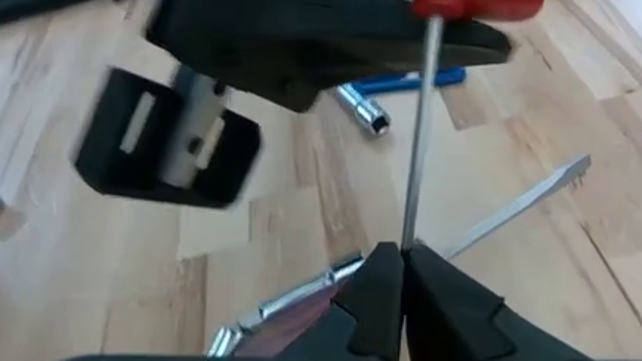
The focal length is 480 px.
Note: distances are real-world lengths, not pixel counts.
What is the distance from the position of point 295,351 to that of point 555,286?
0.20m

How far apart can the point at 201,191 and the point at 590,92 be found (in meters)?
0.24

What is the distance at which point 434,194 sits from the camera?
0.27 m

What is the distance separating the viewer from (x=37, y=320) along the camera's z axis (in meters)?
0.28

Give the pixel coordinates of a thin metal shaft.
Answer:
(419, 138)

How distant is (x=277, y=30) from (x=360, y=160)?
0.18 metres

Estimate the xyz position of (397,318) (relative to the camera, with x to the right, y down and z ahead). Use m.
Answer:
(0.011, 0.020, 0.069)

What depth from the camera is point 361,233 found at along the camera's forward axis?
0.26 m

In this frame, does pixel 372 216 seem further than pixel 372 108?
No

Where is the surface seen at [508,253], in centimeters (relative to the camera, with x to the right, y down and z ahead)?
(9.4, 3.7, 23.3)

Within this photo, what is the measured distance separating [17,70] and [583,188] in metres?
0.51

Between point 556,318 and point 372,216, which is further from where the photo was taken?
point 372,216

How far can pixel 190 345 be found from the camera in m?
0.25

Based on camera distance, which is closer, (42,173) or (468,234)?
(468,234)

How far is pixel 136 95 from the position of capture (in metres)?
0.15

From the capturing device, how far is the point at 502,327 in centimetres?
6.4

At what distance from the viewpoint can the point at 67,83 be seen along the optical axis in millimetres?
445

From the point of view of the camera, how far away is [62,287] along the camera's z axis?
293 millimetres
